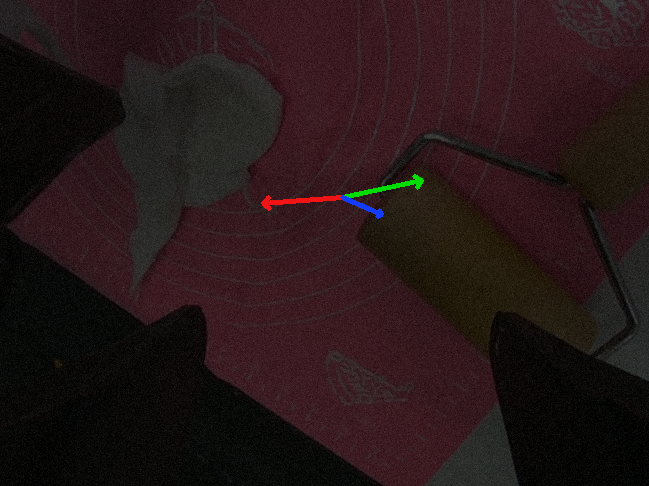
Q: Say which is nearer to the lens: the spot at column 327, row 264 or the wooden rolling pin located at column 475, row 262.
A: wooden rolling pin located at column 475, row 262
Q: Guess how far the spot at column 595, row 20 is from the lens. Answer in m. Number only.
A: 0.188
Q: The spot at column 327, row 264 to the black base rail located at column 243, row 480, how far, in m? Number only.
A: 0.158
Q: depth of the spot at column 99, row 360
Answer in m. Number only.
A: 0.104
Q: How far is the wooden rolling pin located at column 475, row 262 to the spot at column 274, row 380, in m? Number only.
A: 0.145
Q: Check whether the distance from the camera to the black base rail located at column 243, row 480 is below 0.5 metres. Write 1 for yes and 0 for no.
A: 1
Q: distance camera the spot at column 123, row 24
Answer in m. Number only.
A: 0.255
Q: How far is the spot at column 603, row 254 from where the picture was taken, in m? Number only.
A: 0.199
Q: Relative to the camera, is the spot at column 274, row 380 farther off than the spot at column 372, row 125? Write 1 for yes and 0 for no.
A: 1
